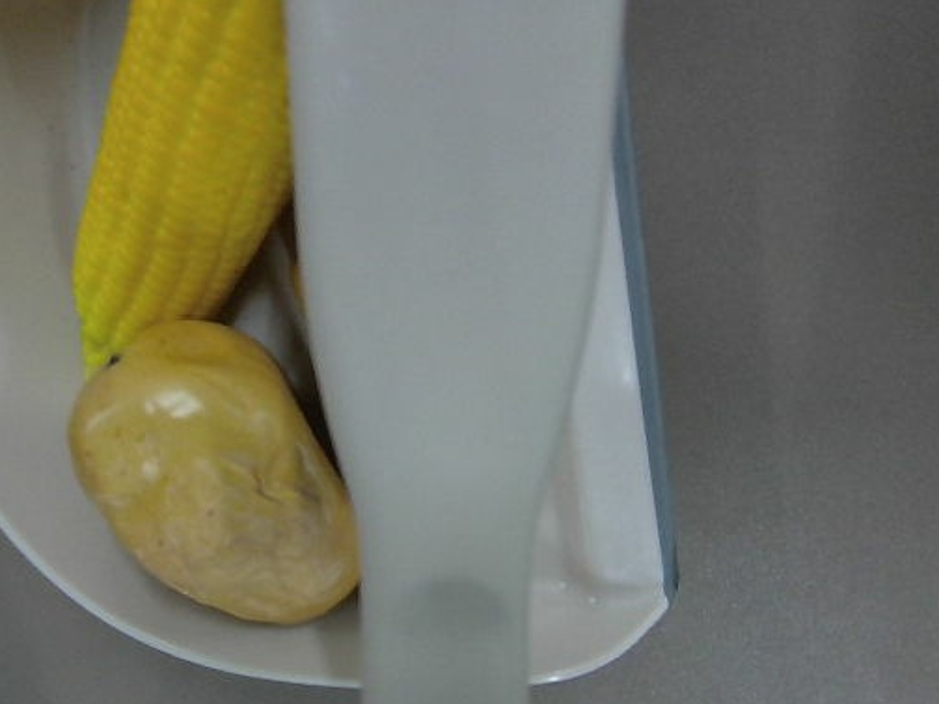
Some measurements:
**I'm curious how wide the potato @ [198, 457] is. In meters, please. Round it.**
roughly 0.05 m

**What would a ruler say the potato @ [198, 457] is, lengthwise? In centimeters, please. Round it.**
roughly 8 cm

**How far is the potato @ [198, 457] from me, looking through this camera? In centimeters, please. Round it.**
roughly 20 cm

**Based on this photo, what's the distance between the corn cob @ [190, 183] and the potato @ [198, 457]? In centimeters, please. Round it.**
roughly 6 cm

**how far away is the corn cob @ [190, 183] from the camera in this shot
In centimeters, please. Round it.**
roughly 19 cm

